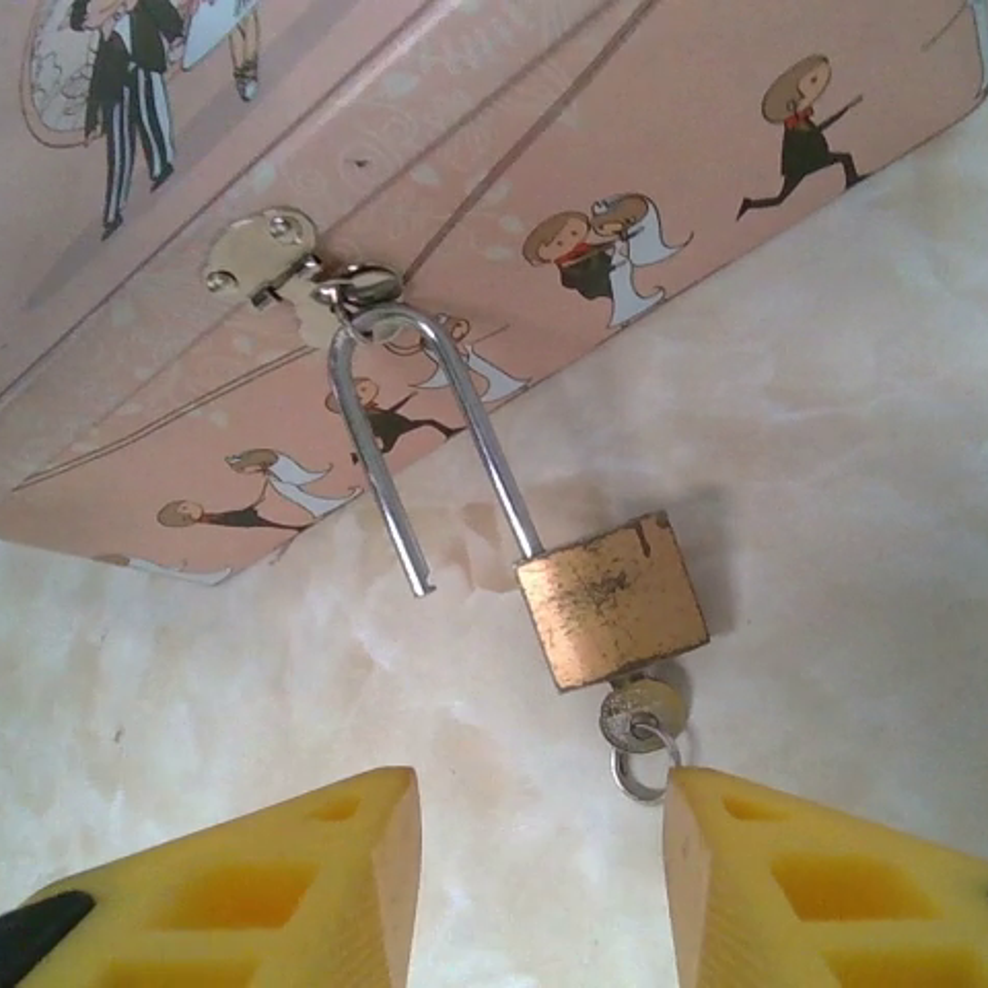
Q1. Scanning the photo from top to bottom, which of the silver shackle at (361,330) or the padlock at (612,597) would you reach last?
A1. The padlock

Q2. If this photo were flipped upside down, would the padlock at (612,597) appear below the silver shackle at (361,330)?
A2. No

Q3. If a laser pointer's dot moved from the padlock at (612,597) to the silver shackle at (361,330) on a screen displaying this picture, would it travel right or left?
A3. Left

Q4. Does nudging the padlock at (612,597) toward the right edge of the picture mean closing in on the silver shackle at (361,330) sideways?
A4. No

